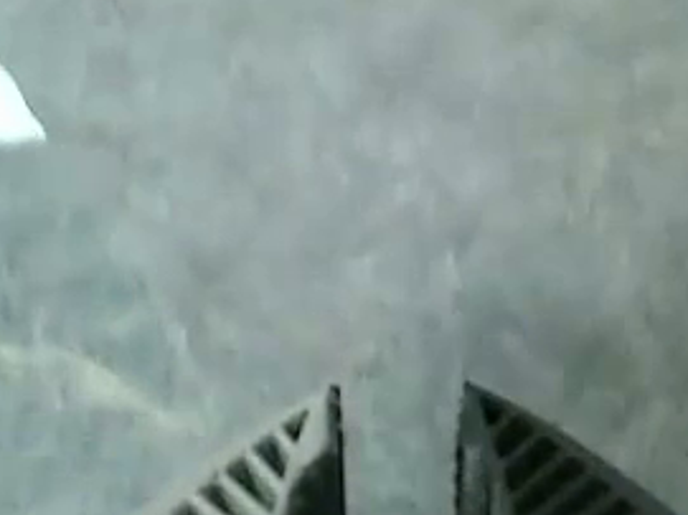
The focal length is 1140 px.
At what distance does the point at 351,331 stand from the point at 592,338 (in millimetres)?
38

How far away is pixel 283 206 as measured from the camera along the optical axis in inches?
7.53

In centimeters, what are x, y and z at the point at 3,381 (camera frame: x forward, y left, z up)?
(18.7, 5.3, -2.0)

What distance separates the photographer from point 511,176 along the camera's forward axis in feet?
0.621

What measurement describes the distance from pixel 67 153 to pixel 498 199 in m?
0.073

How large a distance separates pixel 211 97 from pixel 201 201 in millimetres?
19

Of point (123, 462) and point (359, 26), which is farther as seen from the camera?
point (359, 26)

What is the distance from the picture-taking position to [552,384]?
0.582 feet

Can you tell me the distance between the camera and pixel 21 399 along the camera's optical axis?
18.5cm

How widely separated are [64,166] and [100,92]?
14mm

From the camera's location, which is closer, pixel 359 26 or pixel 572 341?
pixel 572 341

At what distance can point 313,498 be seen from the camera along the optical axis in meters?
0.115

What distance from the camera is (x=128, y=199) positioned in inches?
7.66

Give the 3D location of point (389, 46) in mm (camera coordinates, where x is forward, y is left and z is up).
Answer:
(199, -8, 37)

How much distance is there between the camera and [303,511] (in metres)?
0.110

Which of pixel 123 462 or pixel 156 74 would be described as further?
pixel 156 74

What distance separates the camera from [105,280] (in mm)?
190

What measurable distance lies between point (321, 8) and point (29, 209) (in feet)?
0.198

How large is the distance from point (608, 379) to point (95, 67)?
103 millimetres

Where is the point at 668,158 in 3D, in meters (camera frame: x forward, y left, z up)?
(0.187, -0.054, 0.016)

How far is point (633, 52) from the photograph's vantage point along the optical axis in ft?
0.637
